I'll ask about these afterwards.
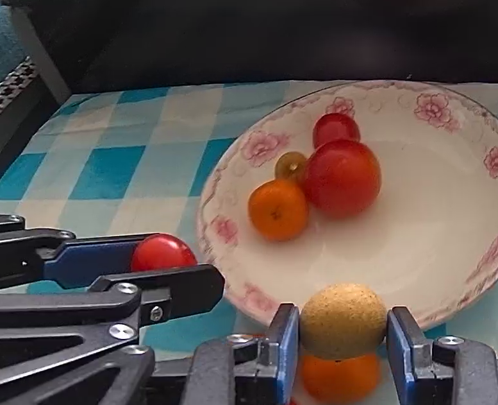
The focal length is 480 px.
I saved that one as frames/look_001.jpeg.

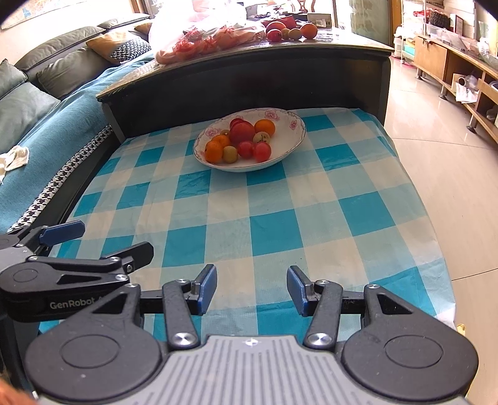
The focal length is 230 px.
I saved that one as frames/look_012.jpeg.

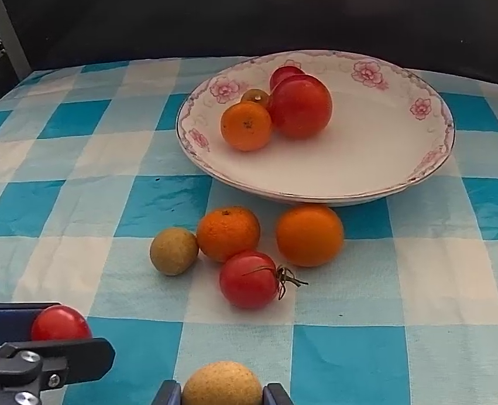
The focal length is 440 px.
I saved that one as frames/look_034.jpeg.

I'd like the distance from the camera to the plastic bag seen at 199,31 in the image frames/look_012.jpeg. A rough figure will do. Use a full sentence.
The range from the camera to the plastic bag seen at 199,31 in the image frames/look_012.jpeg is 330 millimeters.

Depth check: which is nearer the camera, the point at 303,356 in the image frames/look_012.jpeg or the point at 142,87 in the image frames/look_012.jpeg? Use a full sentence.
Of the point at 303,356 in the image frames/look_012.jpeg and the point at 142,87 in the image frames/look_012.jpeg, nearest the camera position is the point at 303,356 in the image frames/look_012.jpeg.

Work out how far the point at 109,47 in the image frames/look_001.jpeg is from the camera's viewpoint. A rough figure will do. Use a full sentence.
The z-distance from the camera to the point at 109,47 in the image frames/look_001.jpeg is 409 millimeters.

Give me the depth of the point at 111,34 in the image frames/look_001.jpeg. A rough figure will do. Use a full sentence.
The point at 111,34 in the image frames/look_001.jpeg is at a depth of 395 millimeters.

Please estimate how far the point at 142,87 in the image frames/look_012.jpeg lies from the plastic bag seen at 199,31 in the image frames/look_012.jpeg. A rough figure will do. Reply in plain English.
Straight-line distance, the point at 142,87 in the image frames/look_012.jpeg to the plastic bag seen at 199,31 in the image frames/look_012.jpeg: 165 millimeters.

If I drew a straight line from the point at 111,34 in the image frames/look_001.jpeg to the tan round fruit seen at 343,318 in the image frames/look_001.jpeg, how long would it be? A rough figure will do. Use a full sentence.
The real-world distance between the point at 111,34 in the image frames/look_001.jpeg and the tan round fruit seen at 343,318 in the image frames/look_001.jpeg is approximately 354 millimeters.

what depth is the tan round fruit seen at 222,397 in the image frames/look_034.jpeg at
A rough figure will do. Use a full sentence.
The depth at the tan round fruit seen at 222,397 in the image frames/look_034.jpeg is 125 millimeters.

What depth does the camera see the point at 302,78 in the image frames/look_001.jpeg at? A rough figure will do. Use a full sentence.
As far as I can tell, the point at 302,78 in the image frames/look_001.jpeg is 366 millimeters from the camera.

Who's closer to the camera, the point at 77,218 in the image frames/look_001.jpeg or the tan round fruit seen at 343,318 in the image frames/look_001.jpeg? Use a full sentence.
Of the point at 77,218 in the image frames/look_001.jpeg and the tan round fruit seen at 343,318 in the image frames/look_001.jpeg, the one in front from the camera's view is the tan round fruit seen at 343,318 in the image frames/look_001.jpeg.

